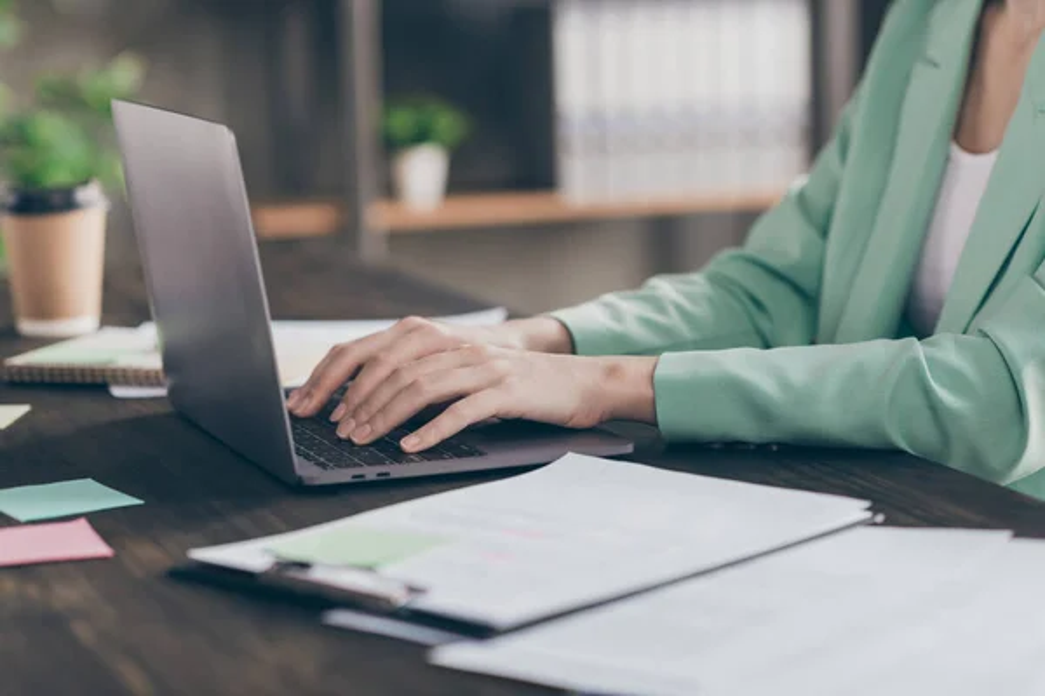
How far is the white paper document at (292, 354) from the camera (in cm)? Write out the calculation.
Opposite edges: (110, 391), (506, 311)
True span parallel to the image plane ≈ 30.4 cm
Span in the image = sqrt((506 - 110)^2 + (391 - 311)^2) = 404 px
Focal length ≈ 2160 px
Distance from the camera = focal length * true span / span in the image = 2160 * 30.4 / 404 = 162.5 cm
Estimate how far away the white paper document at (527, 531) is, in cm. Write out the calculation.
Opposite edges: (191, 557), (867, 506)
True span parallel to the image plane ≈ 34.3 cm
Span in the image = sqrt((867 - 191)^2 + (557 - 506)^2) = 678 px
Distance from the camera = focal length * true span / span in the image = 2160 * 34.3 / 678 = 109.3 cm
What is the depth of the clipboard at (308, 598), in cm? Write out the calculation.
Opposite edges: (168, 568), (487, 633)
True span parallel to the image plane ≈ 15.5 cm
Span in the image = sqrt((487 - 168)^2 + (633 - 568)^2) = 326 px
Distance from the camera = focal length * true span / span in the image = 2160 * 15.5 / 326 = 102.7 cm
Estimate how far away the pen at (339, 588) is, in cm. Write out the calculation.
Opposite edges: (268, 569), (413, 599)
True span parallel to the image plane ≈ 7.1 cm
Span in the image = sqrt((413 - 268)^2 + (599 - 569)^2) = 148 px
Distance from the camera = focal length * true span / span in the image = 2160 * 7.1 / 148 = 103.6 cm
